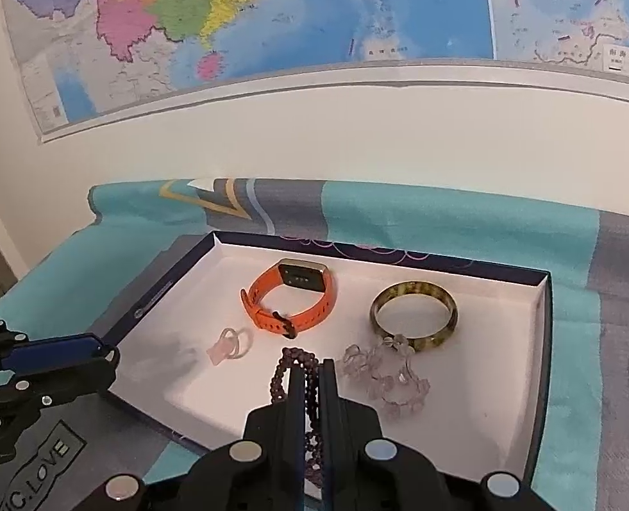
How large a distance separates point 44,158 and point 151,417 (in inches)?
28.19

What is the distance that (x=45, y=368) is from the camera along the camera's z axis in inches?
5.75

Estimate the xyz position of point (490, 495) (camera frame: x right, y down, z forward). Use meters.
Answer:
(0.034, 0.045, 0.059)

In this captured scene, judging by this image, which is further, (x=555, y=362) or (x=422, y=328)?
(x=422, y=328)

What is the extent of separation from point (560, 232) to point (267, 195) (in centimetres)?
28.4

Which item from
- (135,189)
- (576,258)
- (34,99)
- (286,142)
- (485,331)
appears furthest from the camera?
(34,99)

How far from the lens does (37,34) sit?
0.453m

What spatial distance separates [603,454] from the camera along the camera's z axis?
152mm

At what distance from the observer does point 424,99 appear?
0.296 meters

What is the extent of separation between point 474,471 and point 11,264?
1.576 meters

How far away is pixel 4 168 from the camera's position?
81.5 cm

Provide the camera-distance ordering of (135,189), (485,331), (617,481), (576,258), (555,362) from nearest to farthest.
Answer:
(617,481)
(555,362)
(485,331)
(576,258)
(135,189)

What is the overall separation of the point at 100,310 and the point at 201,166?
211 mm

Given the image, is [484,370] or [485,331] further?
[485,331]

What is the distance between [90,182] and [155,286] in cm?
42.4

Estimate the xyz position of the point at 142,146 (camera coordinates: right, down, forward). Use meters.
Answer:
(-0.237, -0.153, 0.491)

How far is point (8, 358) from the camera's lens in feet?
0.505

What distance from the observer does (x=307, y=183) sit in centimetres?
38.6

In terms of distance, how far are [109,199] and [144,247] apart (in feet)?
0.562

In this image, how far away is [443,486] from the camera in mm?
62

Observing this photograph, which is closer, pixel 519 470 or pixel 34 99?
pixel 519 470

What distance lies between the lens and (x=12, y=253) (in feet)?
3.789

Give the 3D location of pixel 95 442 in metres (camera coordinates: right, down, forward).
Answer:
(-0.156, 0.131, 0.225)
